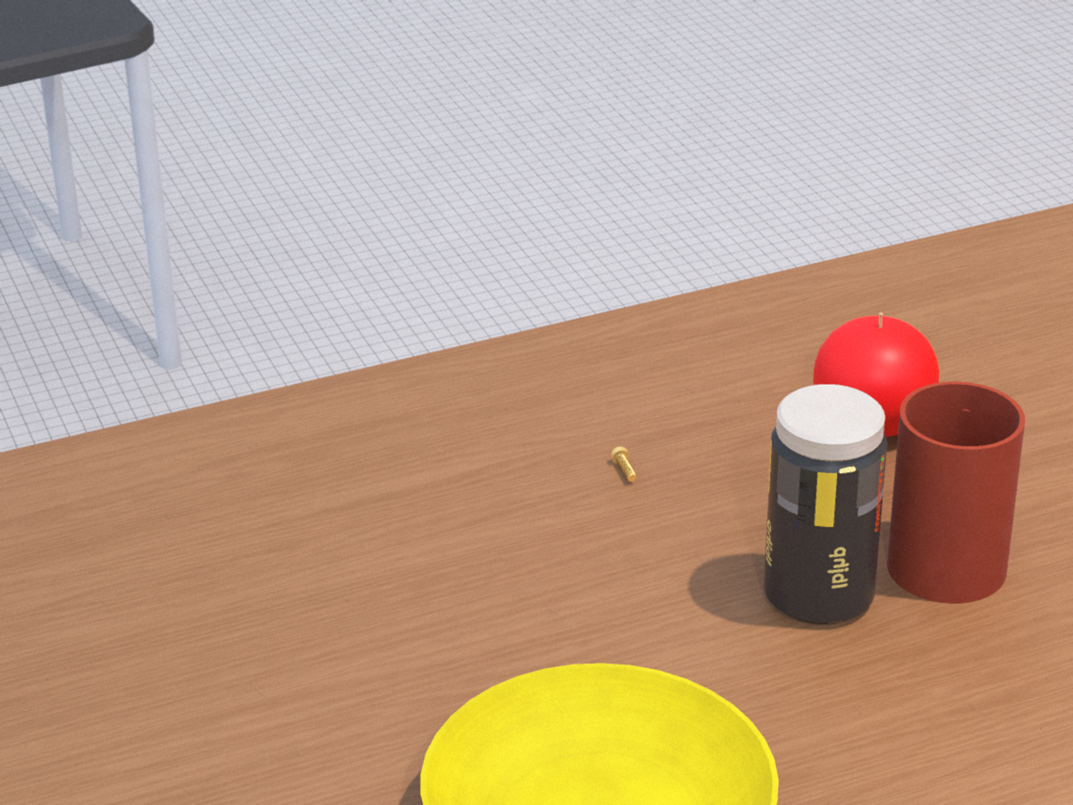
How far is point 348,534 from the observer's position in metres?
1.49

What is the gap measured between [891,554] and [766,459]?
14.2 cm

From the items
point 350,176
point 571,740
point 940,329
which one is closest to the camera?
point 571,740

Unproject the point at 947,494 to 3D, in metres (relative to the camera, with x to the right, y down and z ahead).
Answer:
(0.239, 0.053, 1.377)

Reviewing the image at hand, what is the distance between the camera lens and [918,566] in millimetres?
1413

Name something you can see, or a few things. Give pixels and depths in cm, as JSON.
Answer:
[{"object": "bolt", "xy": [621, 461], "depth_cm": 153.5}]

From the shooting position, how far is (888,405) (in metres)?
1.52

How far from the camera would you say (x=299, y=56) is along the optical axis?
376.8cm

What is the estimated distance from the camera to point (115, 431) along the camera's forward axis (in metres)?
1.59

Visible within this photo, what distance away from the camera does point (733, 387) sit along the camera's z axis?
5.322 feet

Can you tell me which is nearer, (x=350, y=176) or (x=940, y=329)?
(x=940, y=329)

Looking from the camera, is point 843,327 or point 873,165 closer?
point 843,327

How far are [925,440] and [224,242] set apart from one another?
2.02 m

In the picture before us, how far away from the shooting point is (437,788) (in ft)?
4.09

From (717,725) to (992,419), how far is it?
273 millimetres

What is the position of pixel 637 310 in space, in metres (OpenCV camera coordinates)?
(0.073, -0.066, 1.710)

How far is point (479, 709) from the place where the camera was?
4.247 feet

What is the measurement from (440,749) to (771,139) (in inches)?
92.39
